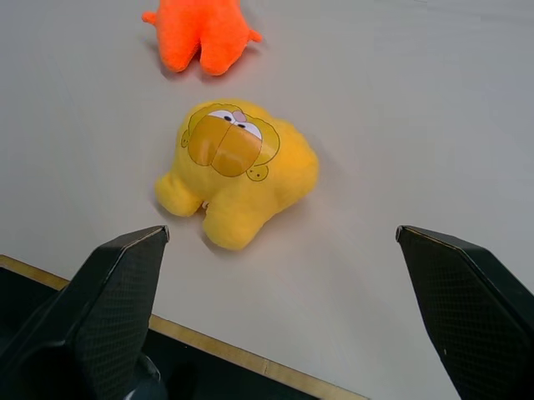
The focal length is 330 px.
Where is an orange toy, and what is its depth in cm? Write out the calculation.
Location: (212, 25)
Edge pixels: (158, 37), (260, 37)
Span in the image = 260 - 158 = 102 px
Physical span ~ 9.7 cm
Depth = focal length * physical span / span in the image = 330 * 9.7 / 102 = 31.4 cm
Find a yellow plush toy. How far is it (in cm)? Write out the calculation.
Location: (244, 162)
Edge pixels: (178, 132), (287, 207)
Span in the image = sqrt((287 - 178)**2 + (207 - 132)**2) = 132 px
Physical span ~ 9.0 cm
Depth = focal length * physical span / span in the image = 330 * 9.0 / 132 = 22.5 cm
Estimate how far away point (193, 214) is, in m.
0.258
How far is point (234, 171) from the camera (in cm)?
20.8
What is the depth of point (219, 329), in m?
0.220
